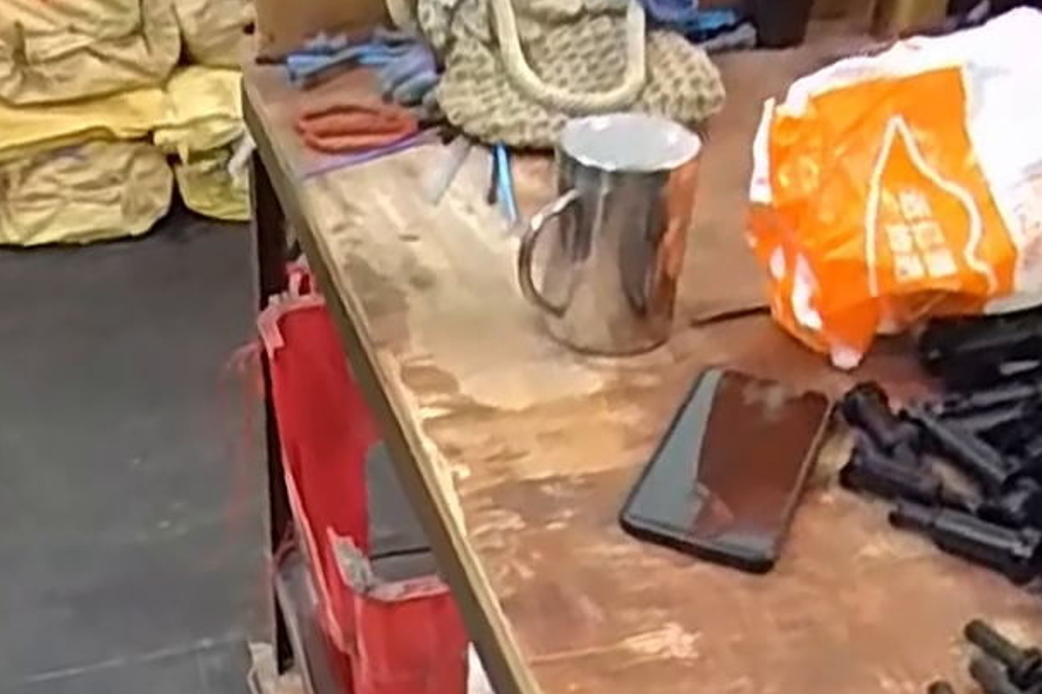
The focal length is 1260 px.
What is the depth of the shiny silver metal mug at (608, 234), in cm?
73.0
